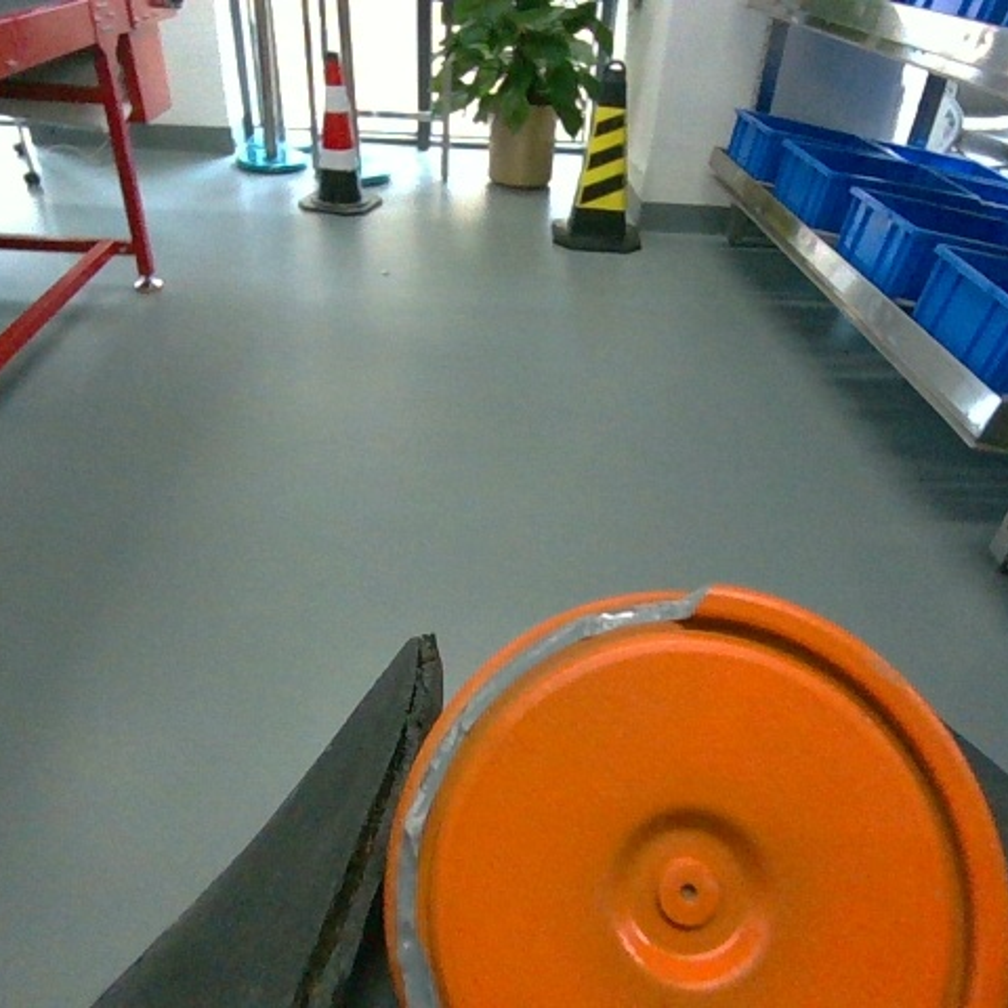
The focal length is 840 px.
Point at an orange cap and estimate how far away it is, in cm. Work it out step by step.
Location: (696, 832)
Endpoints: (400, 796), (983, 796)
Size in the image = 983 - 400 = 583 px
Physical size ≈ 4.5 cm
Depth = focal length × physical size / size in the image = 840 × 4.5 / 583 = 6.5 cm
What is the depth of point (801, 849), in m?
0.064
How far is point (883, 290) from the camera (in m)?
2.001
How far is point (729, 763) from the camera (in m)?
0.064
